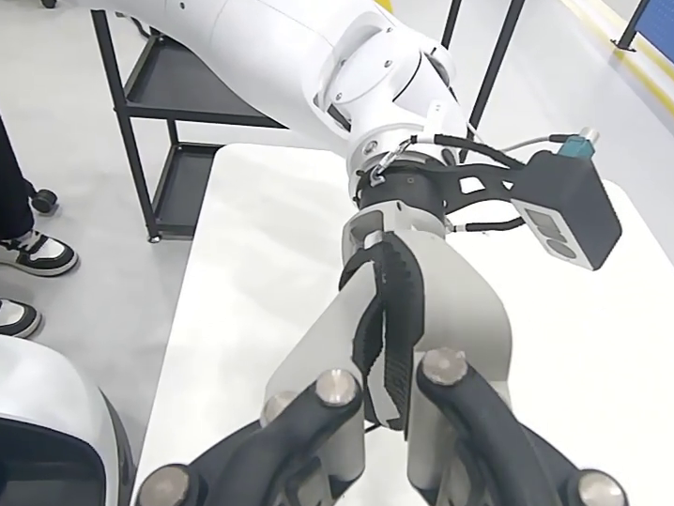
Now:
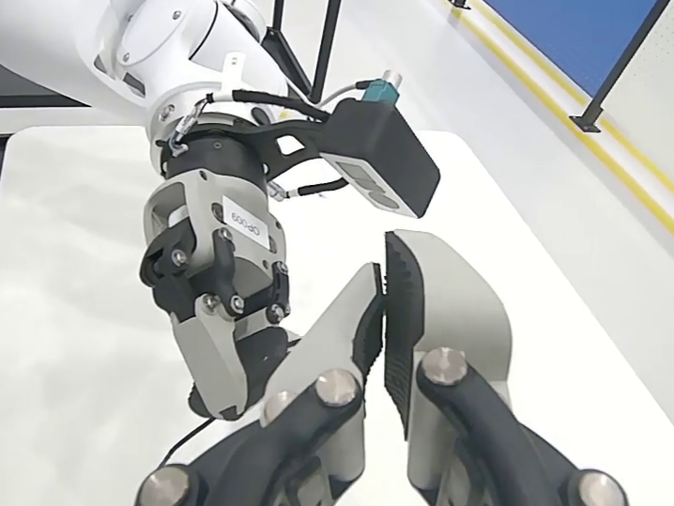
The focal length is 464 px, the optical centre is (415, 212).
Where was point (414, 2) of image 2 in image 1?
[574, 43]
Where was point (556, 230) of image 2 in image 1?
out of view
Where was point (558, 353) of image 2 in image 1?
out of view
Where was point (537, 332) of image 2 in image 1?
out of view
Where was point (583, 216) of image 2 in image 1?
out of view
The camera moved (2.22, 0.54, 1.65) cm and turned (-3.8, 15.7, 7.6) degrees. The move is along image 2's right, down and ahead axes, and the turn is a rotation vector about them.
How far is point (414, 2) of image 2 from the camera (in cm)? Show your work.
Same point in image 1: (574, 43)
Lens distortion: small
With the camera's turn undone = (574, 43) rotated by (3.8, -15.7, -7.6) degrees = (419, 5)
Shift in x = 419 - 414 = 5 px, too small to triangulate
Estimated depth: about 190.9 cm
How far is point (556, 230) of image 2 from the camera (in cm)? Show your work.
Same point in image 1: out of view, so can't triangulate
Estimated depth: about 126.8 cm
